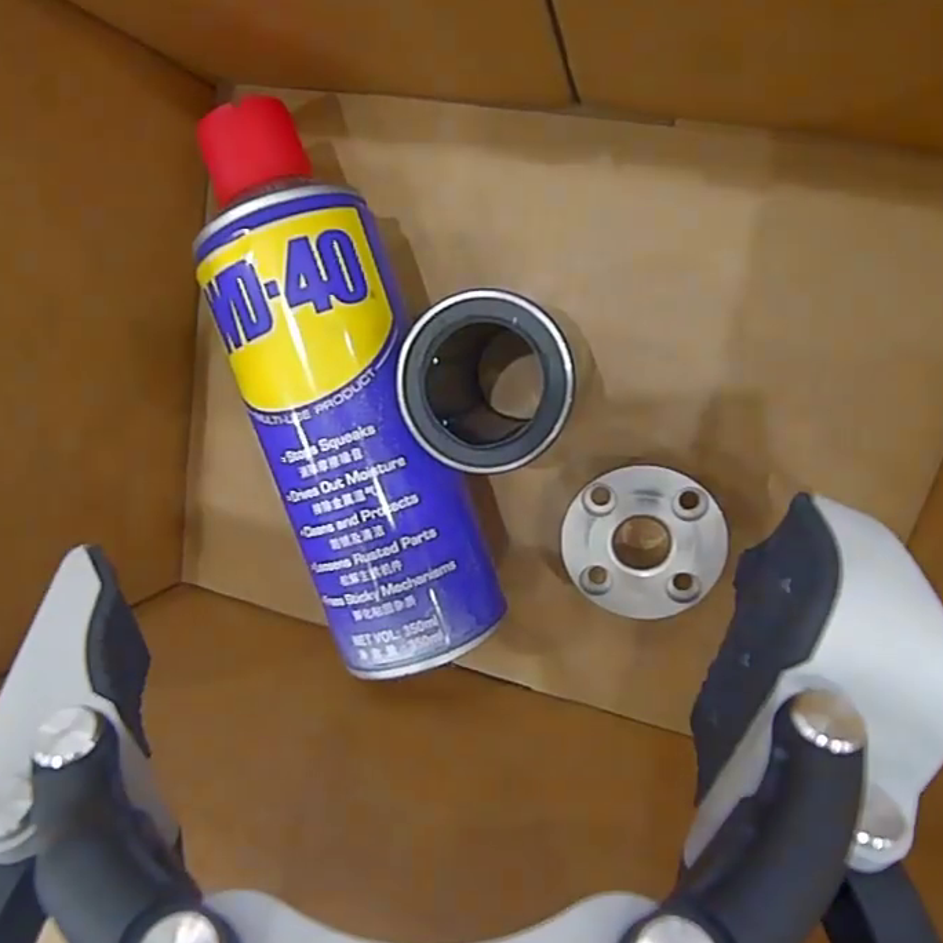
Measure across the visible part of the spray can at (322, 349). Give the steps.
Real size ≈ 18.4 cm
Edge pixels: (230, 104), (440, 663)
Apparent size = √((440 − 230)² + (663 − 104)²) = 597 px
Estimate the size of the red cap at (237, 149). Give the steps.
Real size ≈ 2.9 cm
Edge pixels: (206, 161), (296, 129)
Apparent size = √((296 − 206)² + (161 − 129)²) = 96 px
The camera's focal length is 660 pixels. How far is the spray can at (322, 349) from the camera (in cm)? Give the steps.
Depth = focal length × real size / apparent size = 660 × 18.4 / 597 = 20.3 cm
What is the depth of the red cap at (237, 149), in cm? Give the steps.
Depth = focal length × real size / apparent size = 660 × 2.9 / 96 = 19.9 cm
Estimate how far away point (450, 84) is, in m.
0.217
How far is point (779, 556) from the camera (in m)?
0.097
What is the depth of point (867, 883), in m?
0.076
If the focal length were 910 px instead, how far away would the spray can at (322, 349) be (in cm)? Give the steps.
Depth = focal length × real size / apparent size = 910 × 18.4 / 597 = 28.0 cm
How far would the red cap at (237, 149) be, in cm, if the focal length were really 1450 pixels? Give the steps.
Depth = focal length × real size / apparent size = 1450 × 2.9 / 96 = 43.8 cm
